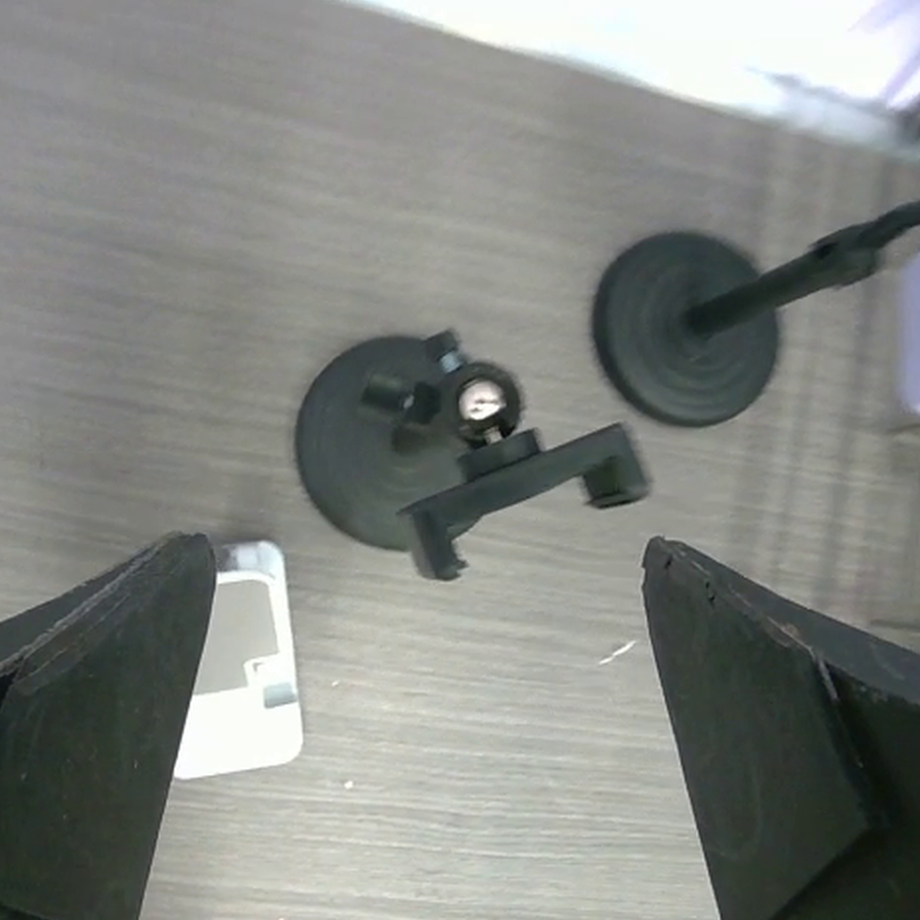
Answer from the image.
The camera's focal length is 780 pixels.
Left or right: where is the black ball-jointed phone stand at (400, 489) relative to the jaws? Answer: For the black ball-jointed phone stand at (400, 489), it's left.
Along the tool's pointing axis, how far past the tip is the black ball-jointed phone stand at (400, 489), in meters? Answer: That'd be 0.157 m.
